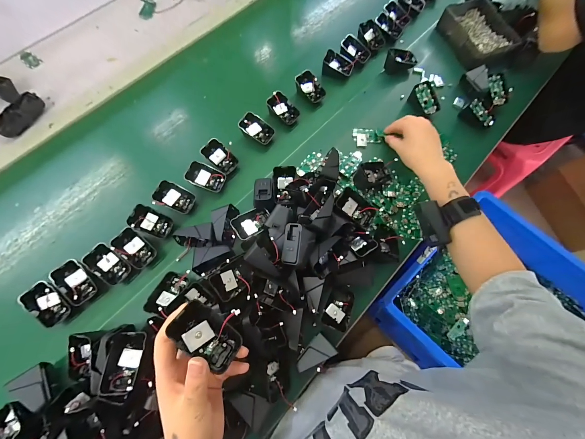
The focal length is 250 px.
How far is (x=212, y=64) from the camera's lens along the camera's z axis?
622mm

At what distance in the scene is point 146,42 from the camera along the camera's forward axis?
2.101 ft

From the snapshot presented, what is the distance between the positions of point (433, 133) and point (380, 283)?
11.04 inches

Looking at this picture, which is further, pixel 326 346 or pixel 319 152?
pixel 319 152

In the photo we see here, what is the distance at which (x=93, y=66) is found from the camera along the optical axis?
2.072ft

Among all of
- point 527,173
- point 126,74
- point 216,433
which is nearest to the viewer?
point 216,433

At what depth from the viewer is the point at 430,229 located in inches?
15.23

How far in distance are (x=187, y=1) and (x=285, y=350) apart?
2.949 feet

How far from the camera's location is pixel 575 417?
0.169 m

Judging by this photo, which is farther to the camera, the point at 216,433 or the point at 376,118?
the point at 376,118

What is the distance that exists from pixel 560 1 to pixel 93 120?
103.1cm

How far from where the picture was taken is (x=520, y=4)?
0.660 meters

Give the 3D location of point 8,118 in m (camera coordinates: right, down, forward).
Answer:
(-0.602, -0.213, 0.532)

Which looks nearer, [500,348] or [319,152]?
[500,348]

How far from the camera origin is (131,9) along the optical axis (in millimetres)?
677

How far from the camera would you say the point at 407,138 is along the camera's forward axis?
1.483 feet

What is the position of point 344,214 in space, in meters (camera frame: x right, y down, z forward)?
(0.085, -0.008, 0.410)

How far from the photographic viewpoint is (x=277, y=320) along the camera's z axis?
38.7 centimetres

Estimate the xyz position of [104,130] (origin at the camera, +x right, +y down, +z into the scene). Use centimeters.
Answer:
(-43.4, -20.6, 58.0)

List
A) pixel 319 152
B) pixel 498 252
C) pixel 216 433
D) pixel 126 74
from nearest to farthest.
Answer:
pixel 216 433 → pixel 498 252 → pixel 319 152 → pixel 126 74

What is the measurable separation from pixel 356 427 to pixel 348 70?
25.55 inches

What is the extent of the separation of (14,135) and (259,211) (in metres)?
0.549

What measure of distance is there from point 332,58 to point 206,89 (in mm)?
318
